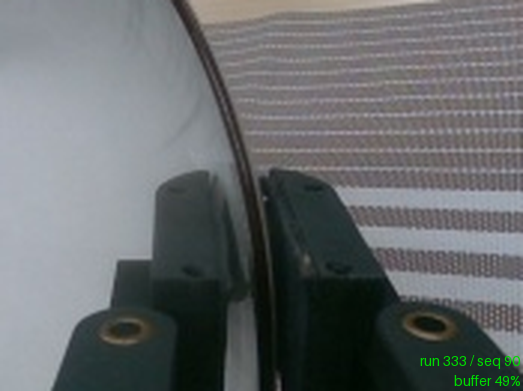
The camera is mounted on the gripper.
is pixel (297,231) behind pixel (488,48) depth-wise Nope.
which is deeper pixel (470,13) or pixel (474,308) pixel (470,13)
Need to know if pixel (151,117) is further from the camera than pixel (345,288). Yep.
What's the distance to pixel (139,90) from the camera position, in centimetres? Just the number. 12.6
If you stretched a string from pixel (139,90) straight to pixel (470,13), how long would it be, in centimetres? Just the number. 30.5
